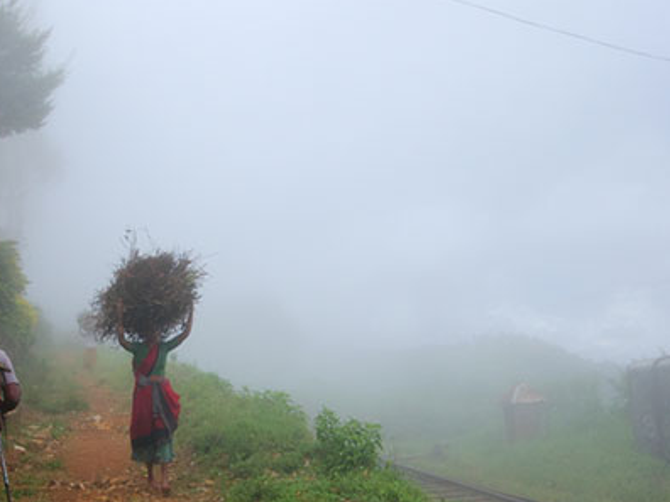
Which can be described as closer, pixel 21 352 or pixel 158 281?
pixel 158 281

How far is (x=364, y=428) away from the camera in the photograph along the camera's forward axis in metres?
7.45

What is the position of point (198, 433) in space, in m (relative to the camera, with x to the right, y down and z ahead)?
(-2.04, 2.74, 9.16)

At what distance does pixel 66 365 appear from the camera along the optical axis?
19.8 metres

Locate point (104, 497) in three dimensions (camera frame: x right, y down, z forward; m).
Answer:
(-2.49, 2.66, 6.40)

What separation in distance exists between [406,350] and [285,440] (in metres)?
36.8

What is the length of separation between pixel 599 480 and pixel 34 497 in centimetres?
1395

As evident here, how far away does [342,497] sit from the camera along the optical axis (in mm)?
5968

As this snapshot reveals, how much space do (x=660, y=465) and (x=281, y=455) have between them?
12.8 metres

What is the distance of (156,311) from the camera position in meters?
7.32

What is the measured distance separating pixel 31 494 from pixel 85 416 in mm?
5442

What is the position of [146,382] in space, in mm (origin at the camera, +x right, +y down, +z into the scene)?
(-2076, 1456, 6740)

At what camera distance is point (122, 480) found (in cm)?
712

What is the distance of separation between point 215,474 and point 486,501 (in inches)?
288

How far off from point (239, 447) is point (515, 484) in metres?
10.5

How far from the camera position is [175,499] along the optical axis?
6637 millimetres

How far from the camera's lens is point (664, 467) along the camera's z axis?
1641 cm

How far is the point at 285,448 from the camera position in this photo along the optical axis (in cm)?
793

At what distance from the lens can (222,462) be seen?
794cm
